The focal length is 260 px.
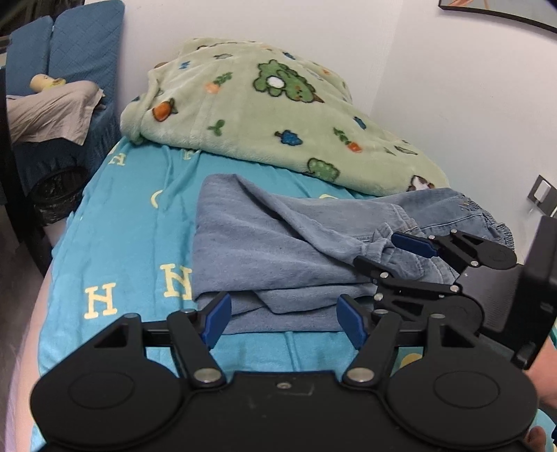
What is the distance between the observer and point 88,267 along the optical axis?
0.802 feet

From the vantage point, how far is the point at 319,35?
878 millimetres

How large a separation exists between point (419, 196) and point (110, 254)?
1.768 feet

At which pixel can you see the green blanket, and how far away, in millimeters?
(271, 114), 536 millimeters

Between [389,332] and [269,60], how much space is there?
73.6cm

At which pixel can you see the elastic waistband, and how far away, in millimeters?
[494, 223], 430 millimeters

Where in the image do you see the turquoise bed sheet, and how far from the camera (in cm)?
[115,243], 28.4 cm

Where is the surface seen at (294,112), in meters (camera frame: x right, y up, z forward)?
(0.022, 0.294, 0.554)

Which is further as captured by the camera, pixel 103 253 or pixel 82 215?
pixel 82 215

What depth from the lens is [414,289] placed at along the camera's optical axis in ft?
0.565

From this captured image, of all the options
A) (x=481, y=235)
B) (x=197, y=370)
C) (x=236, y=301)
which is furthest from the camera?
(x=481, y=235)

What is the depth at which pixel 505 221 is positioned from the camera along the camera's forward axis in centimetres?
57.8

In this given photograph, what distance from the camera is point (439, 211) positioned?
0.421 meters

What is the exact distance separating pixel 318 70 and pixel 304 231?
887 millimetres

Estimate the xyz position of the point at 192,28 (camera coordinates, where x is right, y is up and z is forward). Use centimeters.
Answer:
(-37.0, 84.4, 73.4)

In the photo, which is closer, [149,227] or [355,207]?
[149,227]

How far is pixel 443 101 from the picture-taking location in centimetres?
75.5

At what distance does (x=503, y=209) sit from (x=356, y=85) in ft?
2.901

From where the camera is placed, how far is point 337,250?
25.9 centimetres

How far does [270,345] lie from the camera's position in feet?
0.774
